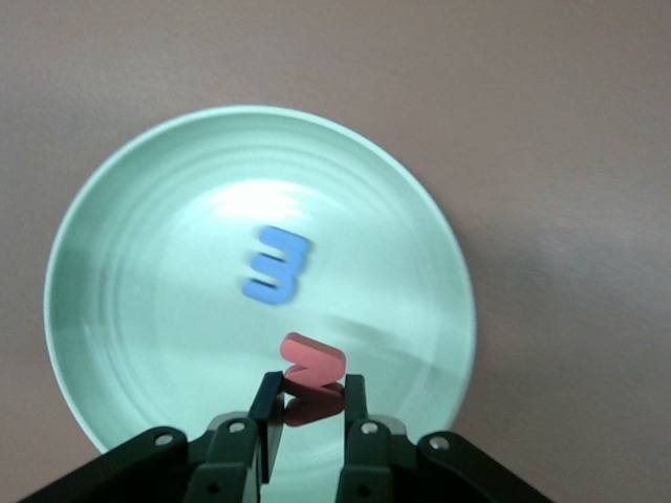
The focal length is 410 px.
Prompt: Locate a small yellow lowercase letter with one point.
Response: small yellow lowercase letter not visible

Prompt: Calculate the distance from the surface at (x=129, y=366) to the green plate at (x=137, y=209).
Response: ~8.3 cm

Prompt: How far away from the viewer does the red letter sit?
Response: ~14.9 cm

